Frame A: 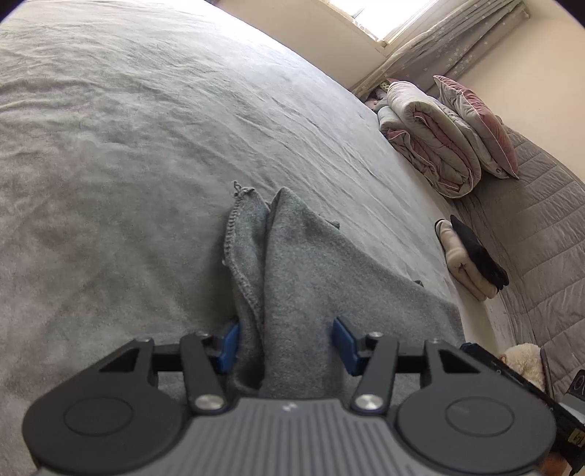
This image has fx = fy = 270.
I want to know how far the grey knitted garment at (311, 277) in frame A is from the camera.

16.9 cm

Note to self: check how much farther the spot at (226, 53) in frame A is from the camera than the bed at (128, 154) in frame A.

28.6 cm

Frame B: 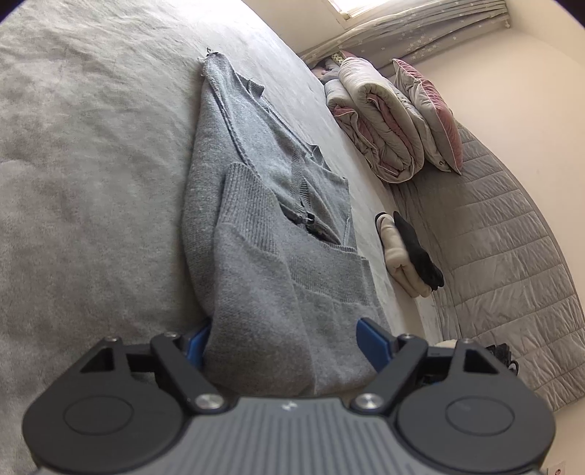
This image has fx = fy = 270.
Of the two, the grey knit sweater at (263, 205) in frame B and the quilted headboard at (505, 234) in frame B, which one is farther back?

the quilted headboard

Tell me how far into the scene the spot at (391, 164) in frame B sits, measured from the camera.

106.7 cm

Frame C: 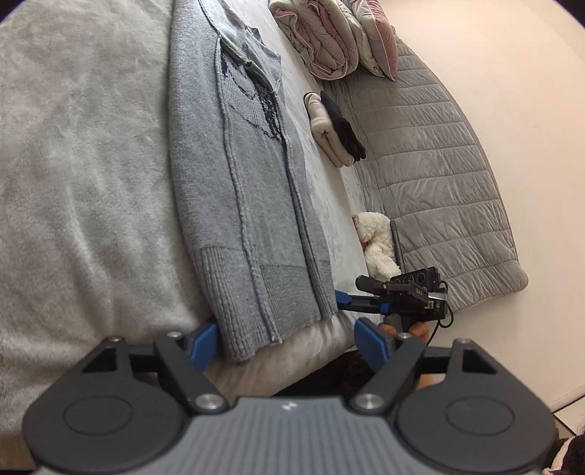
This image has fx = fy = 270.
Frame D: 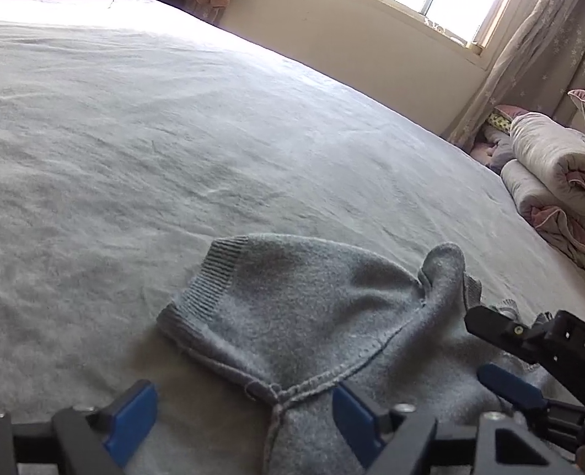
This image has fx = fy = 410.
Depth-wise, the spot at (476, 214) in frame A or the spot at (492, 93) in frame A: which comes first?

the spot at (476, 214) in frame A

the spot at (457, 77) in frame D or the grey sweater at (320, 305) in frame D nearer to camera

the grey sweater at (320, 305) in frame D

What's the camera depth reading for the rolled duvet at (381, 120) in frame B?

92.0 cm

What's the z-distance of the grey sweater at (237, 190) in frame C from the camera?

19.7 cm

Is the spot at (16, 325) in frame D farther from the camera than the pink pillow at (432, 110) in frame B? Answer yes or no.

no

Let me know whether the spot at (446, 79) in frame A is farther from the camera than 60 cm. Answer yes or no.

yes

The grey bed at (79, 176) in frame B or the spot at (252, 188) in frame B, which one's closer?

the grey bed at (79, 176) in frame B

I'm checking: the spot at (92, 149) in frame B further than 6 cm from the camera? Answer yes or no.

yes

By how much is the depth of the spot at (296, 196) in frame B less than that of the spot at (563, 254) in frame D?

56.4 cm

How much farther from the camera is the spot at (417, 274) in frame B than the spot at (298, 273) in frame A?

39.1 cm

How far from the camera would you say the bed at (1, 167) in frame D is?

20.7 cm

